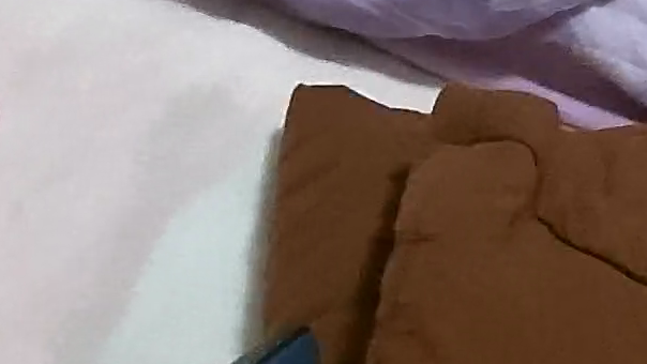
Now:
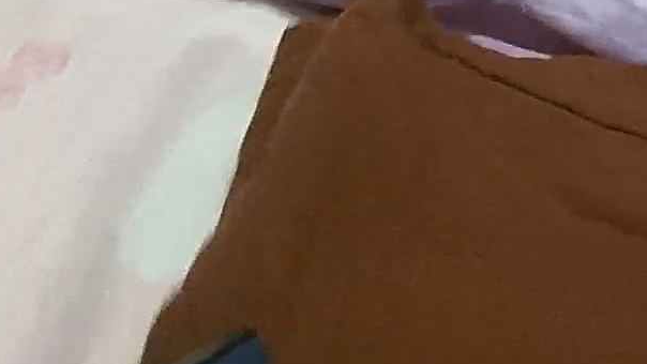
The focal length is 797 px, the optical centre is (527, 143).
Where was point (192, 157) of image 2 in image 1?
[174, 290]
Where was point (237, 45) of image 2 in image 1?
[226, 93]
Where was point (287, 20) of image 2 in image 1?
[289, 52]
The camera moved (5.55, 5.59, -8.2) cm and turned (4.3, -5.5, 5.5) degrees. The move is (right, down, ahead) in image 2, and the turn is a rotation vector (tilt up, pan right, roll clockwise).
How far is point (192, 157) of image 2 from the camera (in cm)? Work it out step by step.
In image 1: (174, 290)
Lens distortion: too large to triangulate
Depth: about 27.9 cm
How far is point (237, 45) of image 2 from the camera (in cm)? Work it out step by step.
In image 1: (226, 93)
Lens distortion: too large to triangulate
Depth: about 34.4 cm
